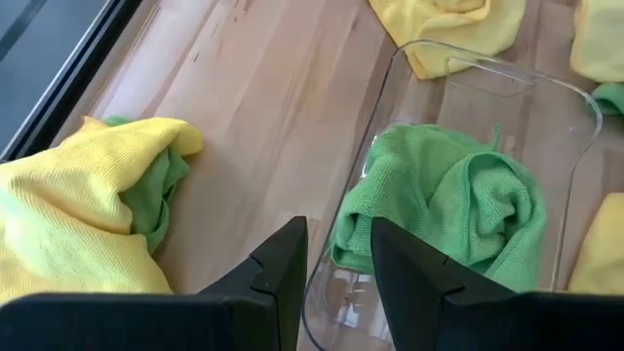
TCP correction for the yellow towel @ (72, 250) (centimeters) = left 19.6 / down 7.8
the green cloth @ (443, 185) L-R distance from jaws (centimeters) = right 9.6
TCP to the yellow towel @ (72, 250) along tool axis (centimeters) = 10.9
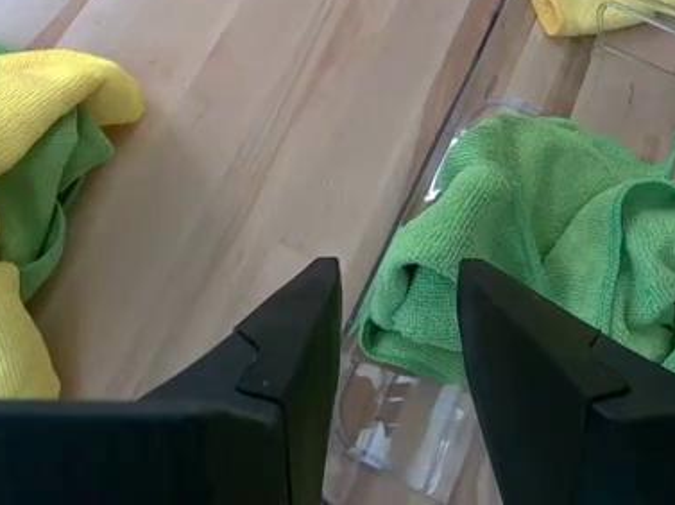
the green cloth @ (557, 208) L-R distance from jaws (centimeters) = right 8.7
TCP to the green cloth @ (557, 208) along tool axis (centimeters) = 16.1
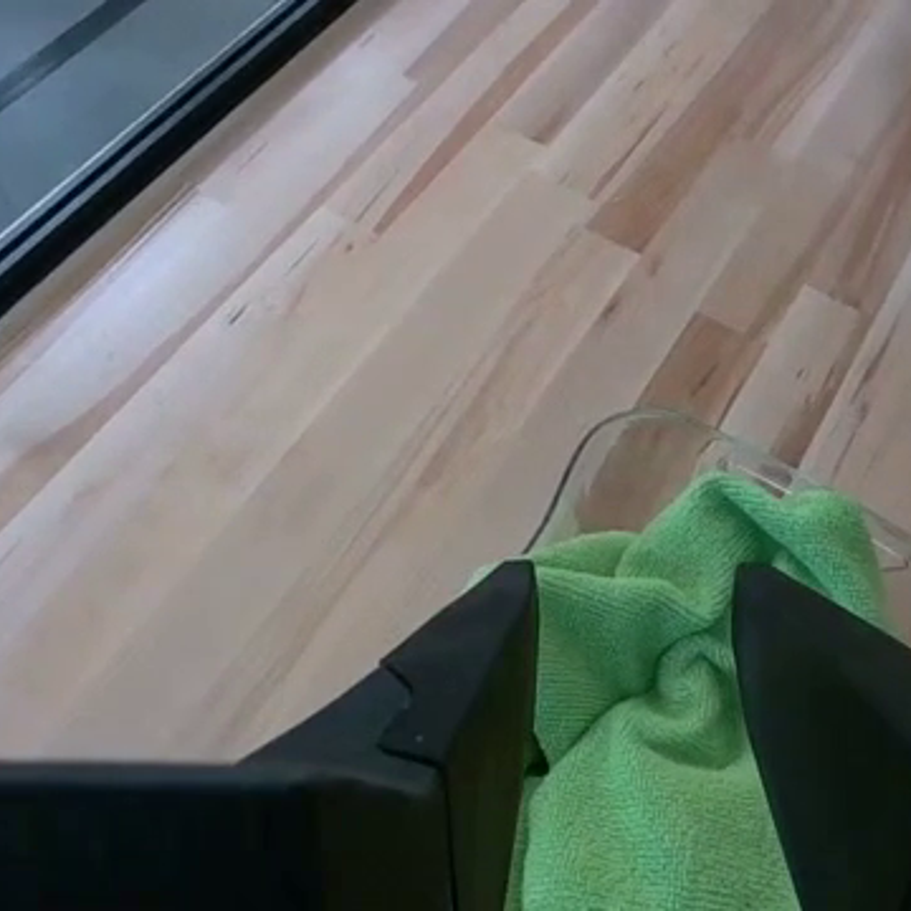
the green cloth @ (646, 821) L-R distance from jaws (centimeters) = right 1.2
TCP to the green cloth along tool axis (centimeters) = 9.1
